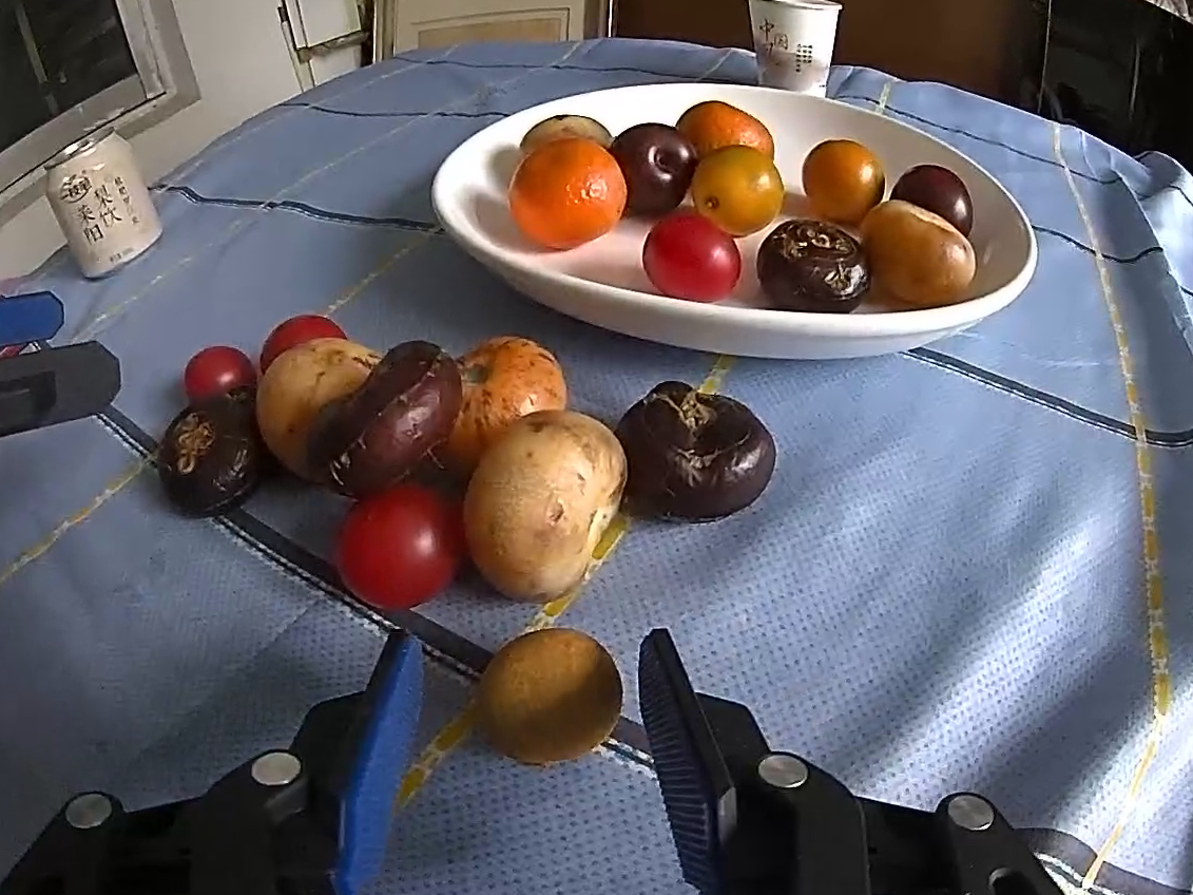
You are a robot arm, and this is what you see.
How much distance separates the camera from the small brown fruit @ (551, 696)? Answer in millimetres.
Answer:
117mm
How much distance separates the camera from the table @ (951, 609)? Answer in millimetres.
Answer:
136mm
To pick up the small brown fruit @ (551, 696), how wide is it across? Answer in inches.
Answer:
1.1in
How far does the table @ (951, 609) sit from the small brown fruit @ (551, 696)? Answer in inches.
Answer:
4.0in
